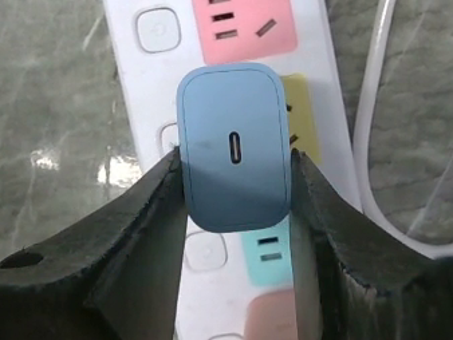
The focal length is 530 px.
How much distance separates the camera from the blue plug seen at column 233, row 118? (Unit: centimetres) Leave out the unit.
13.1
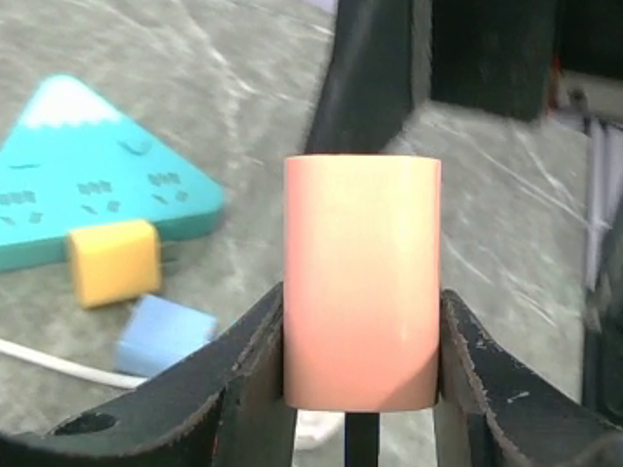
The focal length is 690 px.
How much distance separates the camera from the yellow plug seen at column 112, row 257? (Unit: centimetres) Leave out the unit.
37.3
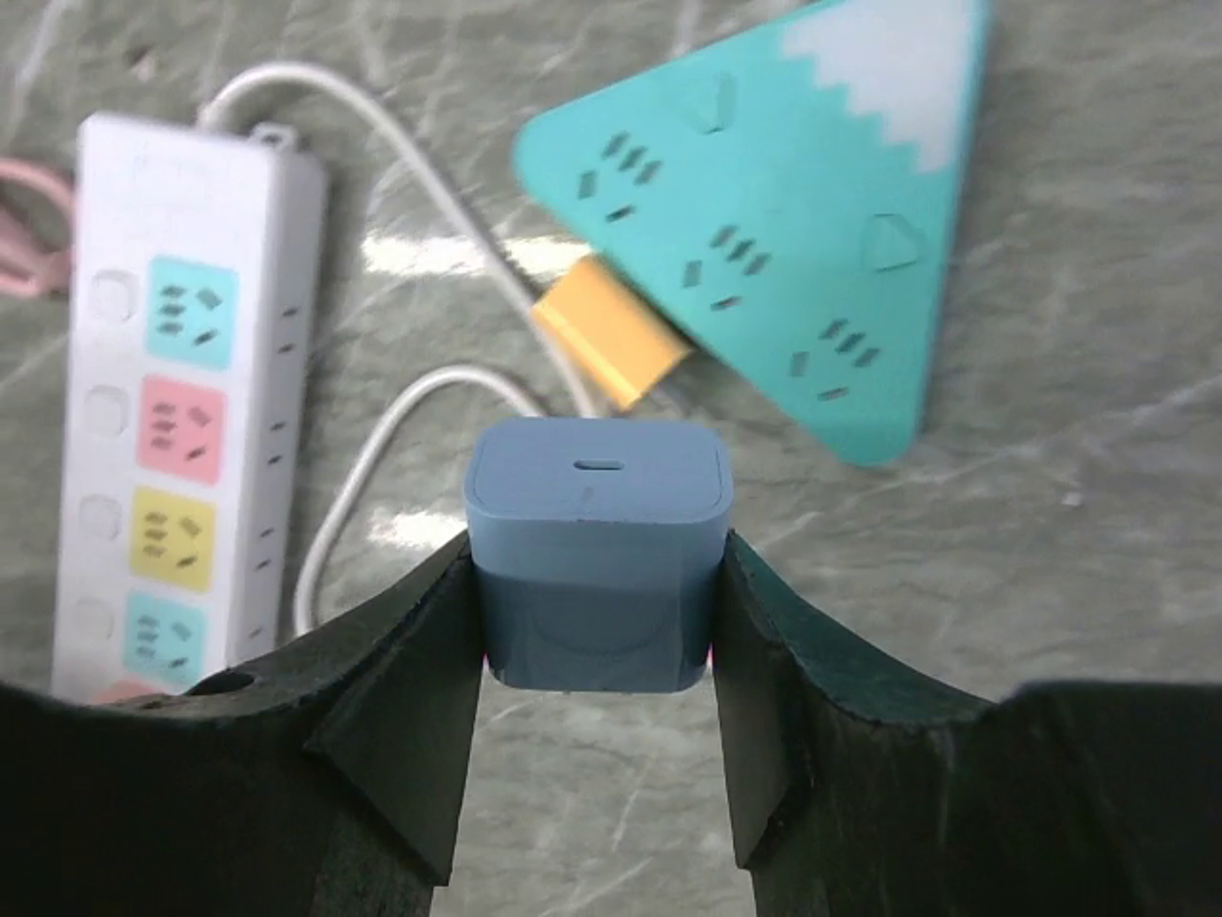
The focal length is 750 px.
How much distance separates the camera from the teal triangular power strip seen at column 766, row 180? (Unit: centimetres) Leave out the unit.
21.0
